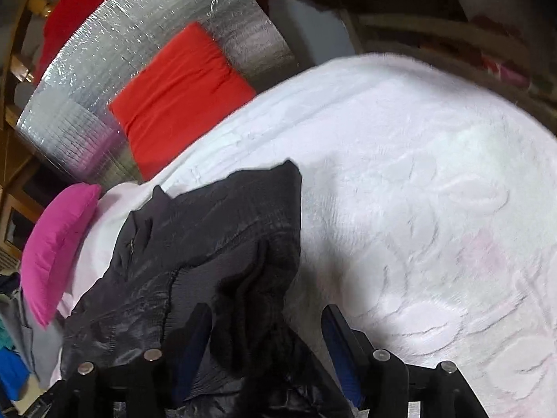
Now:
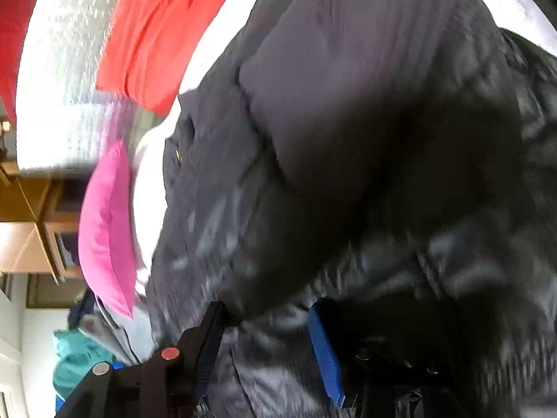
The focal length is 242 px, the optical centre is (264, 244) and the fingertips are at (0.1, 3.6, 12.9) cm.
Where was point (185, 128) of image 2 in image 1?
[145, 228]
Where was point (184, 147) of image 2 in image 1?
[138, 244]
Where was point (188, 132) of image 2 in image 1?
[144, 233]
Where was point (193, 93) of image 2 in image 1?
[162, 203]
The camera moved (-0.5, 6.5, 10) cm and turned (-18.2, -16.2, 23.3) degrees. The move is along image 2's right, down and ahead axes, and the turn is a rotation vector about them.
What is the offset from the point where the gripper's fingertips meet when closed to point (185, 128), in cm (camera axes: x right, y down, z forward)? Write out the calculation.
Same point in image 1: (145, 228)
Lens distortion: too large to triangulate
Depth by eye ≈ 26.5 cm
Right of the camera ≈ -9.9 cm
Down from the camera ≈ -14.4 cm
From the fingertips = (right, down, depth) - fingertips = (-9.9, -14.4, 26.5) - (0.1, 3.6, 12.9) = (-10.0, -18.0, 13.6) cm
Would the fingertips close on that exact spot? no
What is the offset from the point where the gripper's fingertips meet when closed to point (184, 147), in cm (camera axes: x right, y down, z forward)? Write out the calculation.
Same point in image 1: (138, 244)
Lens distortion: too large to triangulate
Depth by eye ≈ 26.2 cm
Right of the camera ≈ -9.6 cm
Down from the camera ≈ -11.6 cm
From the fingertips = (right, down, depth) - fingertips = (-9.6, -11.6, 26.2) - (0.1, 3.6, 12.9) = (-9.7, -15.2, 13.3) cm
Would the fingertips close on that exact spot? no
